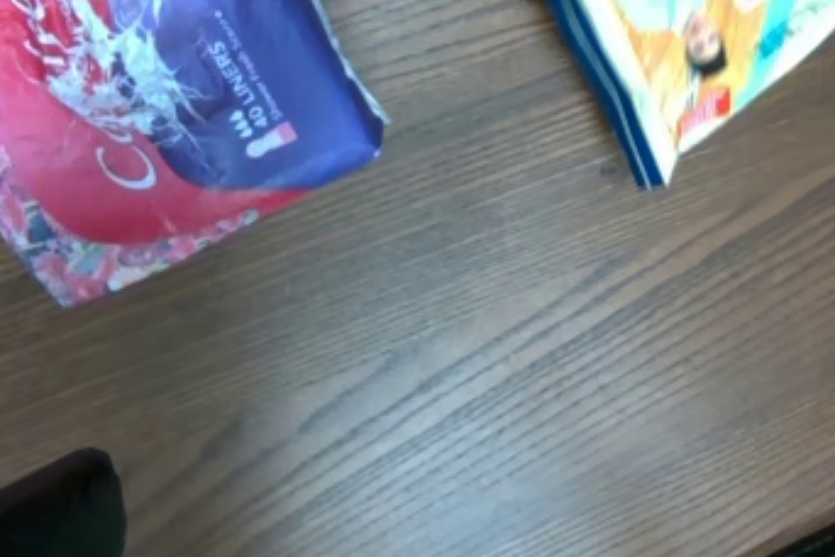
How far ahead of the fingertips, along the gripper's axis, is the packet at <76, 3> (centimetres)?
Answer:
I'd say 16.3 cm.
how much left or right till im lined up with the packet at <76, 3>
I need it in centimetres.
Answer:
13.0 cm to the left.
